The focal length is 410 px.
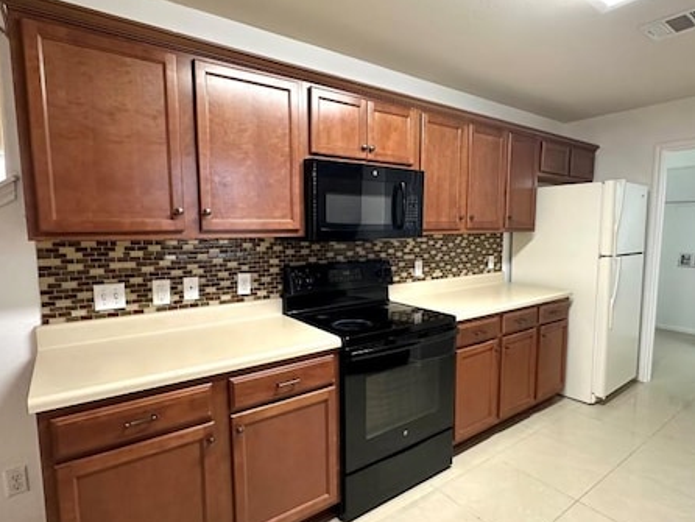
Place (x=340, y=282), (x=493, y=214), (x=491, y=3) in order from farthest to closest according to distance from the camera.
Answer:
(x=493, y=214) → (x=340, y=282) → (x=491, y=3)

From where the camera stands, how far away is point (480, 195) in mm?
2870

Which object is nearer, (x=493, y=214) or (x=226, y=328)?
(x=226, y=328)

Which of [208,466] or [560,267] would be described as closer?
[208,466]

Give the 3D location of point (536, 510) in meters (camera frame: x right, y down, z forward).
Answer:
(0.96, 1.25, 1.97)

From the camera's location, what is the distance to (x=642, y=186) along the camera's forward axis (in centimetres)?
322

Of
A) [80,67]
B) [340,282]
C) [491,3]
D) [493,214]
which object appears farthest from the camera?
[493,214]

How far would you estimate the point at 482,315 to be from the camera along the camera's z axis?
8.00ft

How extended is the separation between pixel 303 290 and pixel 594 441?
2.14m

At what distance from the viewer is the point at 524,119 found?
3.65 meters

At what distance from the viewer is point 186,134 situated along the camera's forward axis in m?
1.75

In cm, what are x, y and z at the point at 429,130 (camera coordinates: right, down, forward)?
(52, -82, 255)

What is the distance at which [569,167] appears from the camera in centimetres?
351

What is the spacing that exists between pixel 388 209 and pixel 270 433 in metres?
1.32

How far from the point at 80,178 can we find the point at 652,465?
3.25 metres

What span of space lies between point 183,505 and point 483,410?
5.92 ft

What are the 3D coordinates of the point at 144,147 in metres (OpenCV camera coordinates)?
(-0.80, -0.45, 1.67)

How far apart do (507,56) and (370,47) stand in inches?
33.5

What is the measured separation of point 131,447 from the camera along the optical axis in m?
1.41

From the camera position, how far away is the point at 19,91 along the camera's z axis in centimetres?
148

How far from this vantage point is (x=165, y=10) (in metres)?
1.96

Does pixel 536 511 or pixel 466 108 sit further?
pixel 466 108

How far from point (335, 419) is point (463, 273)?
6.11 ft
